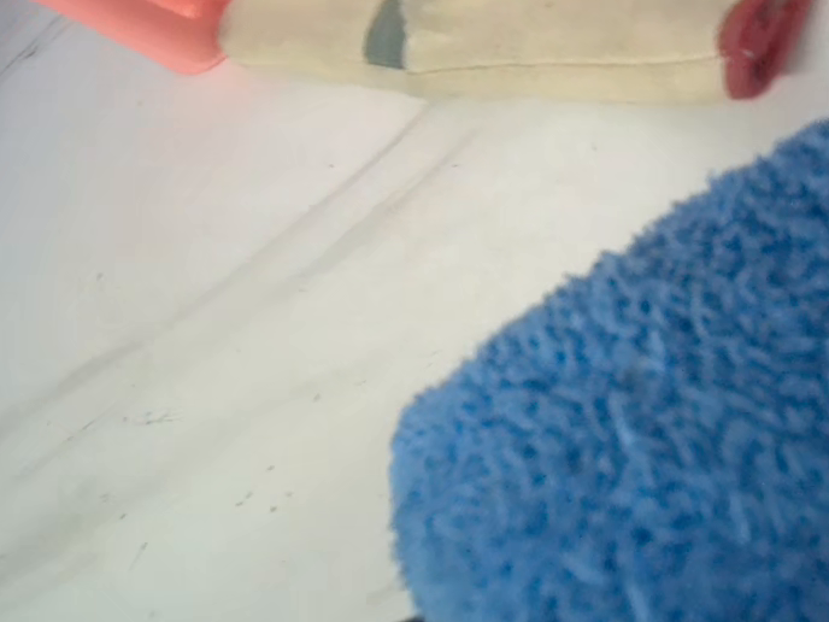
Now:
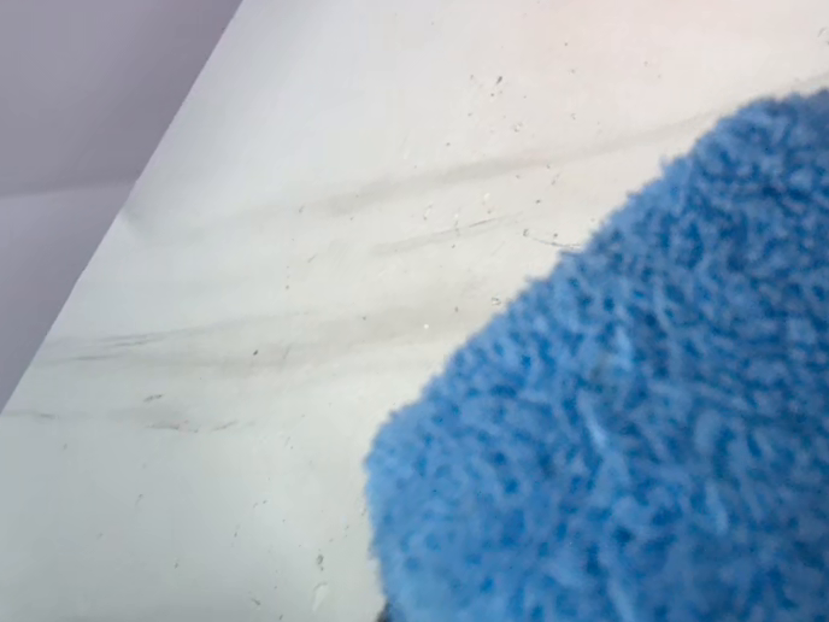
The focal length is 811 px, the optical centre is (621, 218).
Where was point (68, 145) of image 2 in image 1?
out of view
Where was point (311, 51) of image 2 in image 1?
out of view
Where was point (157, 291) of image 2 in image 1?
out of view
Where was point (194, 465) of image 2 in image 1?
out of view
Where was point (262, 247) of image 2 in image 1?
out of view
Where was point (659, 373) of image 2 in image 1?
moved
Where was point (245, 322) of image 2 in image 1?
out of view
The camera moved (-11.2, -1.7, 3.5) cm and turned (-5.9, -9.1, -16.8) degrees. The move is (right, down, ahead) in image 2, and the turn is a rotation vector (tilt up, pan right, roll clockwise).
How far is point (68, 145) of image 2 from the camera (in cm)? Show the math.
In image 1: out of view, so can't triangulate
Depth by eye: about 54.7 cm
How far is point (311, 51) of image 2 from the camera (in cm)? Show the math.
In image 1: out of view, so can't triangulate
Depth by eye: about 46.7 cm
